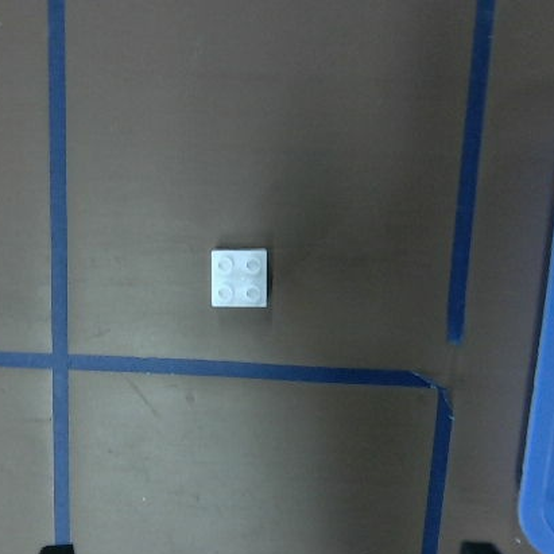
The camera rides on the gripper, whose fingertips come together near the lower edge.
How much should the end effector move right or left, up or down, and forward or back to get to the white block located at (237,268)?
A. left: 0 cm, up: 7 cm, forward: 21 cm
B. left: 0 cm, down: 7 cm, forward: 21 cm
Answer: A
